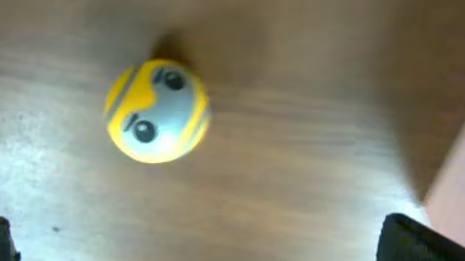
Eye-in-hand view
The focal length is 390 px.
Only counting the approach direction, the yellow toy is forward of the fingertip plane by 117 mm.
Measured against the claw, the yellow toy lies left.
